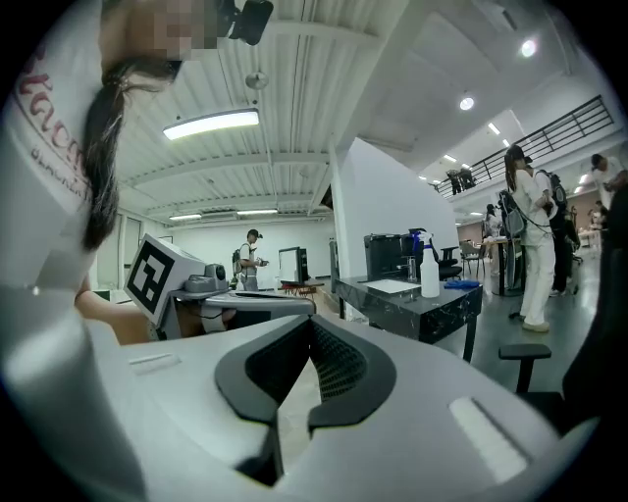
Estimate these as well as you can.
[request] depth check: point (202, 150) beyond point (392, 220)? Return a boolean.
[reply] False
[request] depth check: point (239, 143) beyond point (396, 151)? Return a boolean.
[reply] False
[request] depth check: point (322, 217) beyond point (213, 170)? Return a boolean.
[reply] True
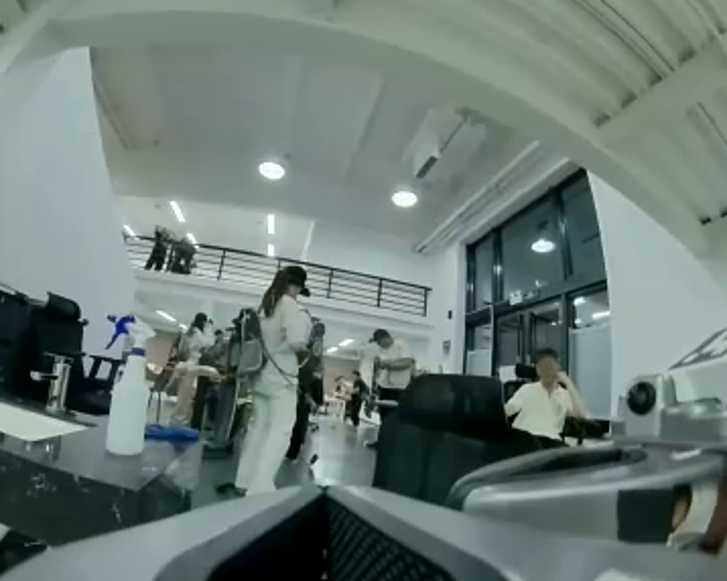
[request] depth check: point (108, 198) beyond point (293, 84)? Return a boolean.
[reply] False
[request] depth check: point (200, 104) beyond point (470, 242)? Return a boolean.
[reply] False
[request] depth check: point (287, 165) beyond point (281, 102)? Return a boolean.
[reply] True
